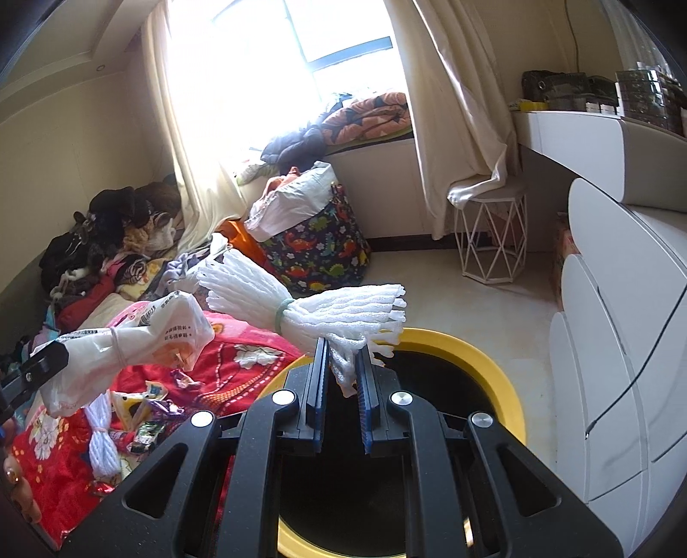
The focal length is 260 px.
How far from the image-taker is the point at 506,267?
1.06 m

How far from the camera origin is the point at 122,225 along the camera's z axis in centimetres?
128.7

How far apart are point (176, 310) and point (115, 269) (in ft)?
5.87

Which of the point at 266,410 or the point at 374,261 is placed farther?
the point at 374,261

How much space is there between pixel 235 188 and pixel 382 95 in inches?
43.50

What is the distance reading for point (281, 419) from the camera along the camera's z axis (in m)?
0.07

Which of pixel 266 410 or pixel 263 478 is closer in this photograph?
pixel 263 478

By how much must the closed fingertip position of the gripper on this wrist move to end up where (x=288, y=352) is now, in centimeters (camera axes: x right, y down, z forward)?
(-7.6, 6.3, 22.8)

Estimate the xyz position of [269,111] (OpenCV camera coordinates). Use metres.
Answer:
(-0.660, -1.552, 1.973)

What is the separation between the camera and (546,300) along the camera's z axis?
85.1cm

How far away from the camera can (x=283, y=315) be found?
14.9 centimetres

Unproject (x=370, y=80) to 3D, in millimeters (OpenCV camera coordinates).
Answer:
(216, -1523, 1559)

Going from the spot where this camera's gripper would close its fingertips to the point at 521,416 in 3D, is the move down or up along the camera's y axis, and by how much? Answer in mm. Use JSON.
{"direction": "down", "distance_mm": 74}

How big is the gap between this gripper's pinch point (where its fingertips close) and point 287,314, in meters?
0.04

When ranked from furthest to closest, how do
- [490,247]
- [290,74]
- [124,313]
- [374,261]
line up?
[290,74] → [374,261] → [490,247] → [124,313]

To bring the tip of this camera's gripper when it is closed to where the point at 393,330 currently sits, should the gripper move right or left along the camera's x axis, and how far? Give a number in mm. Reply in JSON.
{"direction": "right", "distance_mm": 22}

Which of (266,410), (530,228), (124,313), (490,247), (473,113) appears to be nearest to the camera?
(266,410)

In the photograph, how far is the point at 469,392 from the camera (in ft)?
0.77

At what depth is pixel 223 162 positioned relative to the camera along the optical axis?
5.004 ft

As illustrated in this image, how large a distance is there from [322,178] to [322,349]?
1175 millimetres

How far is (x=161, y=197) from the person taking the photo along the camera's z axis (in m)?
1.53

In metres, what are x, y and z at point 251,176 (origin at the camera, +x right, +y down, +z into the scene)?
(-0.616, -0.724, 1.628)

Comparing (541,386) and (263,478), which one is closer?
(263,478)

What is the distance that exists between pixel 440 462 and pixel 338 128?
4.904ft

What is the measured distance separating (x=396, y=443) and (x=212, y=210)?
1.89 m

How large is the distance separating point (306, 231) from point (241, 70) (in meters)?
2.09

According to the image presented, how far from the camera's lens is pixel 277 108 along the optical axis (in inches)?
76.19
